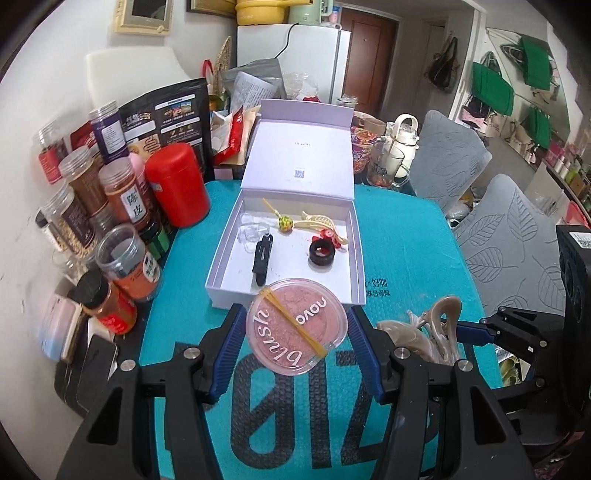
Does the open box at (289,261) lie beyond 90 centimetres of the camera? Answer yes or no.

No.

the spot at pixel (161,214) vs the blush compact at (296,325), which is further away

Probably the spot at pixel (161,214).

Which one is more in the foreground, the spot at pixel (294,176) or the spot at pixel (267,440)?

the spot at pixel (267,440)

